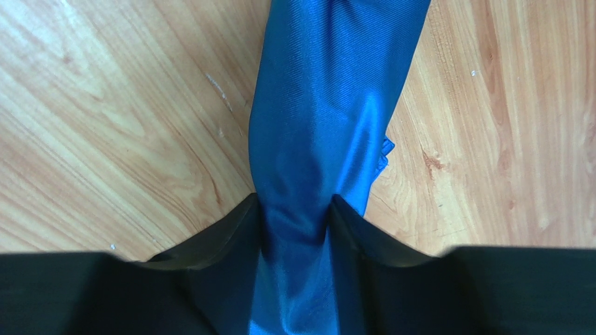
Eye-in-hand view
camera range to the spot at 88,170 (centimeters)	11.9
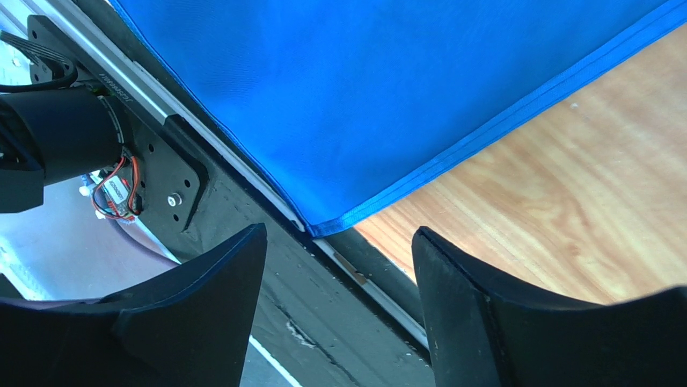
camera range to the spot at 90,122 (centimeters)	23.7
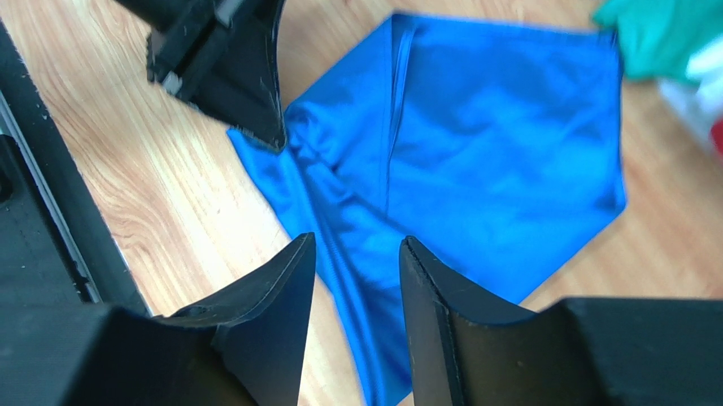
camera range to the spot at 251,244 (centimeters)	27.5
